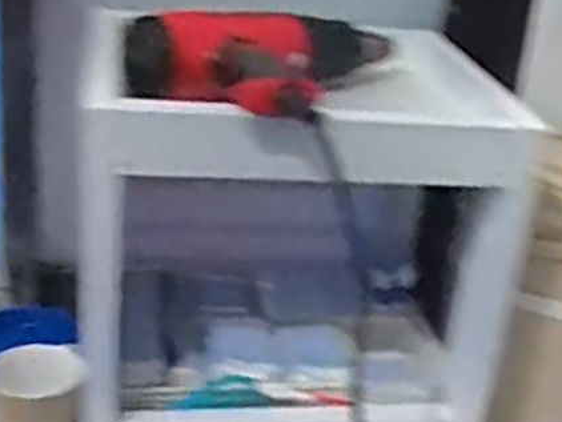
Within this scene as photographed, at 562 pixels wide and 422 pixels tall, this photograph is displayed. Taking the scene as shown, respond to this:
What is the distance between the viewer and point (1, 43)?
922mm

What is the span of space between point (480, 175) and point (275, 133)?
16.8cm

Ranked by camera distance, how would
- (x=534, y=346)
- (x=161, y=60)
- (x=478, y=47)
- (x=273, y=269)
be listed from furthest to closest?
(x=273, y=269), (x=478, y=47), (x=534, y=346), (x=161, y=60)

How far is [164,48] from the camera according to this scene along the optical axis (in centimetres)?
76.2

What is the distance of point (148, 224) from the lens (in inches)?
39.78

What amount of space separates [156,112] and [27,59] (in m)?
0.295

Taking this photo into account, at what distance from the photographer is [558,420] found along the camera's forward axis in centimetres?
92.4

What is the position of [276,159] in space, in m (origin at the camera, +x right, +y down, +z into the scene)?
(-0.003, -0.038, 0.691)

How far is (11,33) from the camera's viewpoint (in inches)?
35.90

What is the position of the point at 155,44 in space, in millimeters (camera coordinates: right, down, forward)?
(-98, -130, 745)

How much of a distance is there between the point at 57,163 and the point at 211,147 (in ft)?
1.002

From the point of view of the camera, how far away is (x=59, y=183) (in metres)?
0.958

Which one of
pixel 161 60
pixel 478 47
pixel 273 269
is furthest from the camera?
pixel 273 269

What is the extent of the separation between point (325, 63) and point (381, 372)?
299 millimetres

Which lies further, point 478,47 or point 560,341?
point 478,47

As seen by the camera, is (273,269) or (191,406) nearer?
(191,406)

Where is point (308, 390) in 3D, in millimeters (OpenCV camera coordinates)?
(24, 161, 836)

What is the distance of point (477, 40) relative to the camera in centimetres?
100.7

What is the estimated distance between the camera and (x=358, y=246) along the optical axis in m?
1.167

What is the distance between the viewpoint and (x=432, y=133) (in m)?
0.694

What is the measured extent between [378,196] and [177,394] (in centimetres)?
39.7

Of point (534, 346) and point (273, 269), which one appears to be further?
point (273, 269)

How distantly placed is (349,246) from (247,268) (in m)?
0.134
